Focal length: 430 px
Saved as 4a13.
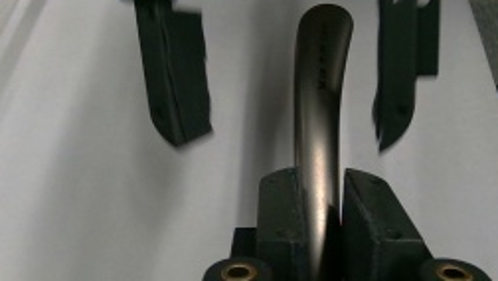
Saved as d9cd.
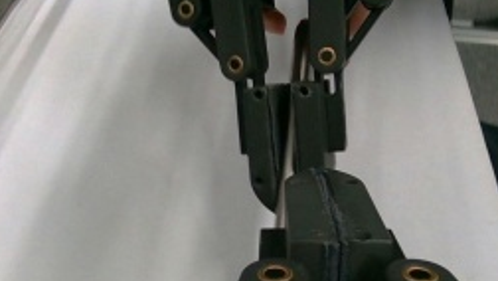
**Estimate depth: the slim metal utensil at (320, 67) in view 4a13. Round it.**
5 inches.

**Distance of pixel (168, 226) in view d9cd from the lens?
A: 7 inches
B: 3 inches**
A

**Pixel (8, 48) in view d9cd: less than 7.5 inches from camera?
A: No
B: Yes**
A

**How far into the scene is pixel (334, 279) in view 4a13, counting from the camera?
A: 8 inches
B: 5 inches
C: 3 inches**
C

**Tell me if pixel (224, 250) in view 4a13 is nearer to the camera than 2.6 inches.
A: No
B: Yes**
A

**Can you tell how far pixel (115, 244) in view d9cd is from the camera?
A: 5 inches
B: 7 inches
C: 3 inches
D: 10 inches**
B

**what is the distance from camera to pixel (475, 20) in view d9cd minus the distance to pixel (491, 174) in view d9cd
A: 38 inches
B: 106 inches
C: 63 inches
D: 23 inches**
A

